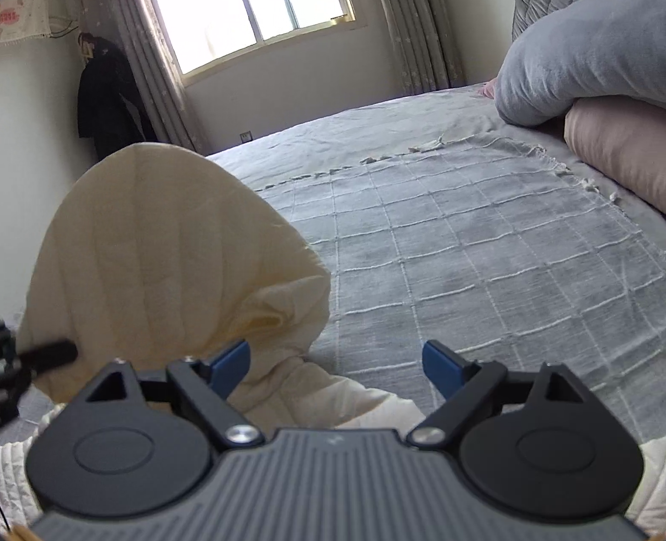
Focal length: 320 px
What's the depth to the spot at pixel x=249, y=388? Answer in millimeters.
223 millimeters.
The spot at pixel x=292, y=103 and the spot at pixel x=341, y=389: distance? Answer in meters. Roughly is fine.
2.14 meters.
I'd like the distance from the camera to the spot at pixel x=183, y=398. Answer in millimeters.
72 millimeters.
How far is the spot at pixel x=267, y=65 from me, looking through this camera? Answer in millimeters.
1785 millimeters.
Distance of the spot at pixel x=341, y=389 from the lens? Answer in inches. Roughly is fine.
8 inches.
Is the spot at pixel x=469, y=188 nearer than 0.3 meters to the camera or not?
No.
